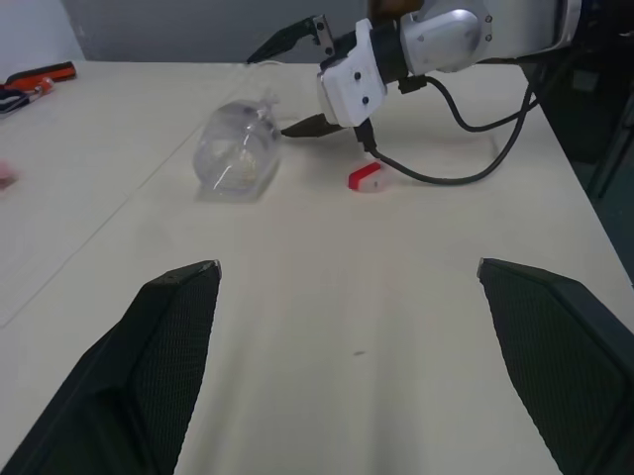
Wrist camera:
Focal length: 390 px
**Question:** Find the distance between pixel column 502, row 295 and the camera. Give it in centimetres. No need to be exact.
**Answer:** Looks like 9 centimetres.

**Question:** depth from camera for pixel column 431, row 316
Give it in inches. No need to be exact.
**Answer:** 10 inches.

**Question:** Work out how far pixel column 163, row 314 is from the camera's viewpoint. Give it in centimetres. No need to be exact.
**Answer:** Roughly 7 centimetres.

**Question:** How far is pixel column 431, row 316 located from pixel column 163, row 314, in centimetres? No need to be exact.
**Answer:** Around 20 centimetres, point to point.

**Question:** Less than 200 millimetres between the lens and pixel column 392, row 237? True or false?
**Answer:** false

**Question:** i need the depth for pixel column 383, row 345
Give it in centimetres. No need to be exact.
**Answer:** Approximately 23 centimetres.

